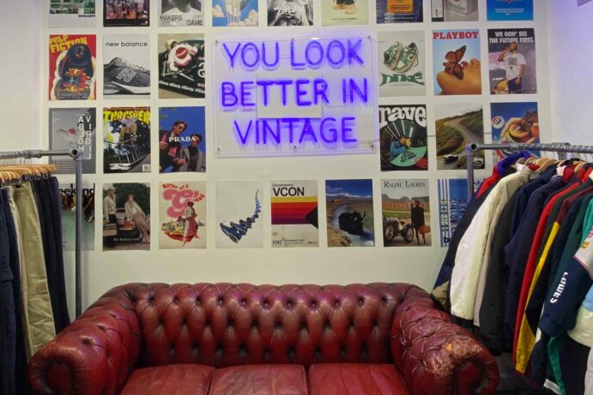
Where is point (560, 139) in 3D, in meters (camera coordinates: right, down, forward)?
(1.63, -0.36, 2.79)

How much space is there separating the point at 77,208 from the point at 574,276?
2.44m

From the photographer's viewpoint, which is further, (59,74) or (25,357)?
(59,74)

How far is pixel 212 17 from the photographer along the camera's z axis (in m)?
2.67

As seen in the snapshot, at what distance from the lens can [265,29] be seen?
106 inches

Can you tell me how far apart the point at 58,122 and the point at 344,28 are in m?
1.88

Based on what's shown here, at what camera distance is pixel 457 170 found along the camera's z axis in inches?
109

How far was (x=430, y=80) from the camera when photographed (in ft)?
9.03

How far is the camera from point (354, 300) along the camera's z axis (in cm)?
245

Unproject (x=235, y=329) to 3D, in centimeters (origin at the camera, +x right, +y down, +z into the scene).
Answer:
(-33, 72, 238)

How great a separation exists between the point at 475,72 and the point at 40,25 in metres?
2.73

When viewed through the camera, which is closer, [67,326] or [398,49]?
[67,326]

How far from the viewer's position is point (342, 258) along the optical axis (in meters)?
2.74

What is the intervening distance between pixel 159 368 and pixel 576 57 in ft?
9.59

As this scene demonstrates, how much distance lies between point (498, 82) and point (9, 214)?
281 centimetres

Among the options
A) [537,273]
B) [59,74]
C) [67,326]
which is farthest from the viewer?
[59,74]

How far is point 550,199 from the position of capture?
74.9 inches

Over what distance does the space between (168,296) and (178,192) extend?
639mm

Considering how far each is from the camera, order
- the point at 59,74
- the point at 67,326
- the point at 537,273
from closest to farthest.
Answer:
the point at 537,273, the point at 67,326, the point at 59,74

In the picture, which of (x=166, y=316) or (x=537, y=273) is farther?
(x=166, y=316)

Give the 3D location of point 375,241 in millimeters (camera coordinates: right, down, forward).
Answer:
(486, 270, 2746)

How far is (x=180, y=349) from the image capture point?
7.75ft

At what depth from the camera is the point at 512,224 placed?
208 cm
